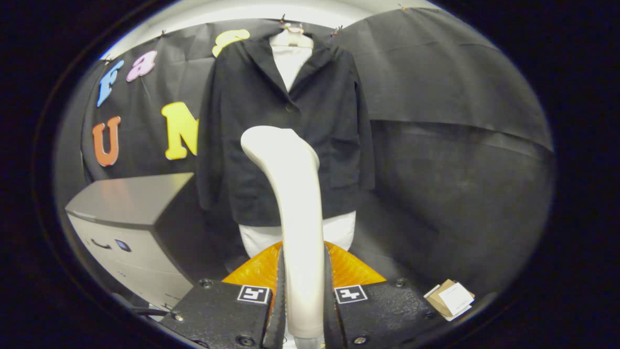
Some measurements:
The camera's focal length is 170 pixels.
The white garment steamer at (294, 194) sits 0.13 m from the camera.
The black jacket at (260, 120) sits 0.34 m from the camera.
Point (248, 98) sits 0.33 m from the camera.
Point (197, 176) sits 0.34 m from the camera.
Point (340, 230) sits 0.42 m from the camera.
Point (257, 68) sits 0.31 m from the camera.
